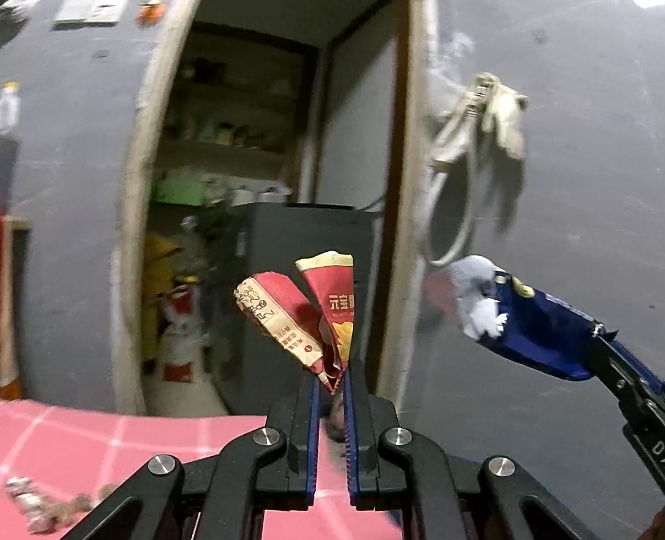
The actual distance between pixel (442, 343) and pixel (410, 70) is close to 851 mm.
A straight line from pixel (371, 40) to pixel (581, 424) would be 1810 mm long.
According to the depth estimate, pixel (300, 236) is 1151 mm from the camera.
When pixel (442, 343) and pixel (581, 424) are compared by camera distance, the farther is pixel (442, 343).
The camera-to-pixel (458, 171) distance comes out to 869 mm.
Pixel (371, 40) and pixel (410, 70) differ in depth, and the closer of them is pixel (410, 70).
